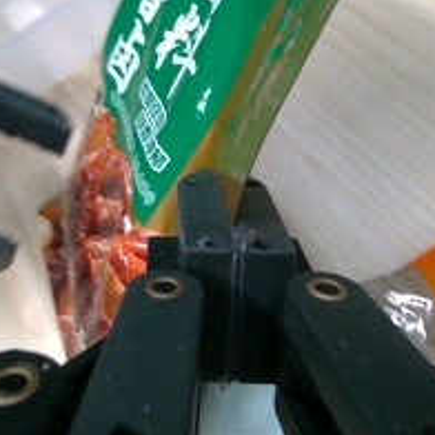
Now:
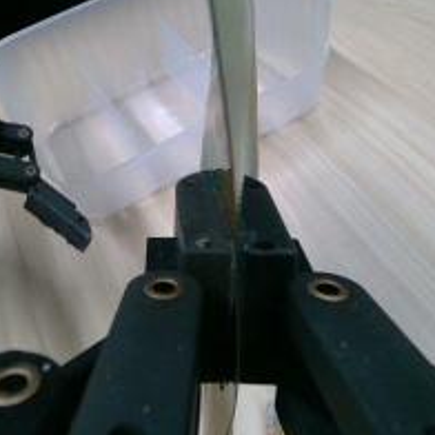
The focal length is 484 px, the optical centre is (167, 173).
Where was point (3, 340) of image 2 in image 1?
out of view
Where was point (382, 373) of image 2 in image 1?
on the gripper
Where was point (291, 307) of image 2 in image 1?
on the gripper
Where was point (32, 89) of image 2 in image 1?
out of view
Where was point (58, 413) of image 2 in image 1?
on the gripper
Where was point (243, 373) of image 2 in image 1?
on the gripper
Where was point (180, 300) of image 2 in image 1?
on the gripper
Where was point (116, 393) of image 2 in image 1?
on the gripper
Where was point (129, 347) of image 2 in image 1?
on the gripper
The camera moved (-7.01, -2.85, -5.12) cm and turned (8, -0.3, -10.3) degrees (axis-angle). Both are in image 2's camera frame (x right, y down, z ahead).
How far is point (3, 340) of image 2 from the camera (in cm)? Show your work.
Match in image 1: out of view, so can't triangulate
Depth: about 30.8 cm
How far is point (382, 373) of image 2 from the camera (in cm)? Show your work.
Match in image 1: it moves with the camera, so can't triangulate
Depth: about 5.3 cm
